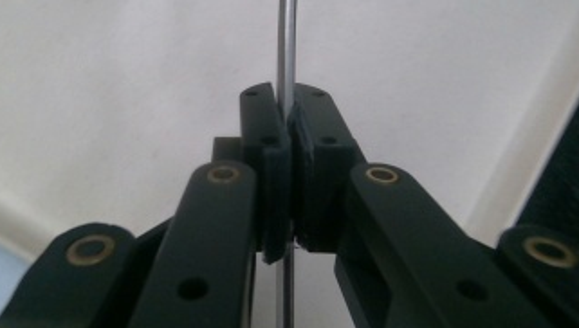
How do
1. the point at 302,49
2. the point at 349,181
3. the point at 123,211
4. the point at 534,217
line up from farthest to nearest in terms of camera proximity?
the point at 534,217 → the point at 302,49 → the point at 123,211 → the point at 349,181

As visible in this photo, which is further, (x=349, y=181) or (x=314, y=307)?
(x=314, y=307)

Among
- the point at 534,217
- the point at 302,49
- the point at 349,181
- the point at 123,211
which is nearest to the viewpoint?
the point at 349,181

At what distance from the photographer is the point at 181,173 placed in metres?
0.14

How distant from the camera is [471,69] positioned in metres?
0.17

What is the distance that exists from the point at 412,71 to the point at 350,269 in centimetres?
10.9

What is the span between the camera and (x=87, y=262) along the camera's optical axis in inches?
2.33

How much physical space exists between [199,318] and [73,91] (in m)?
0.12

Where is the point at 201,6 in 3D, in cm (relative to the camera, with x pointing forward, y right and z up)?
(14.6, -3.4, 6.0)

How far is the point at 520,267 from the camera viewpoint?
2.57 inches

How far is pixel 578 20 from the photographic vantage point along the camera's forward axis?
18.8 centimetres

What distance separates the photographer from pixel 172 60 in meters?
0.14

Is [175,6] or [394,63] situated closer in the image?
[175,6]

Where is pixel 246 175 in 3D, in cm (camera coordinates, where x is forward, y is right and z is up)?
(8.1, -0.9, -0.2)

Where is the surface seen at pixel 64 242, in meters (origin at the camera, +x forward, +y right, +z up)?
(0.063, -0.038, -0.013)

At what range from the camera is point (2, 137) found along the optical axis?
12.6 centimetres

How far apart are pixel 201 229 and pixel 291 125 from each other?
0.152ft

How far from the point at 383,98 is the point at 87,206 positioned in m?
0.12

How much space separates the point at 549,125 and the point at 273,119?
0.14 metres

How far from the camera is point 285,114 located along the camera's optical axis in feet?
0.35

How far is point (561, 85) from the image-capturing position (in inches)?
7.04

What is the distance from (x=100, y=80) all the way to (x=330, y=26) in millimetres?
92

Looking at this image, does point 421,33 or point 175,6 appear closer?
point 175,6
